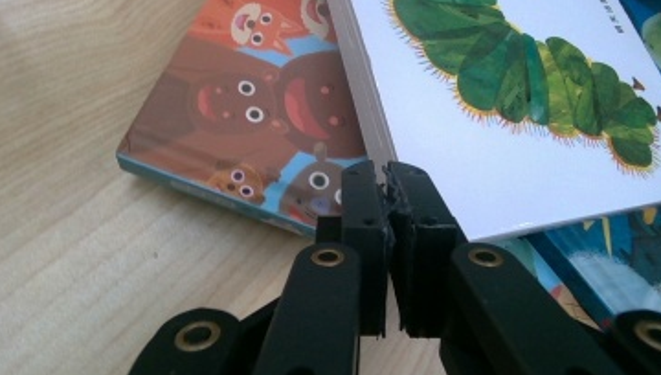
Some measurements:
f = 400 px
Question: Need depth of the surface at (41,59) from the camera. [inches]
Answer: It's roughly 5.4 in from the lens.

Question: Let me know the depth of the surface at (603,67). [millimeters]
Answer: Its depth is about 147 mm.

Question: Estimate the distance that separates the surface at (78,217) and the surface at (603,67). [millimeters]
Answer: ~189 mm

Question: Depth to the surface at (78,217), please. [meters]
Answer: Maybe 0.123 m.

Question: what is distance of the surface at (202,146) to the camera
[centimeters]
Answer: Its depth is about 12.0 cm.

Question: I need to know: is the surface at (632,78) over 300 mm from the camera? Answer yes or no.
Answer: no

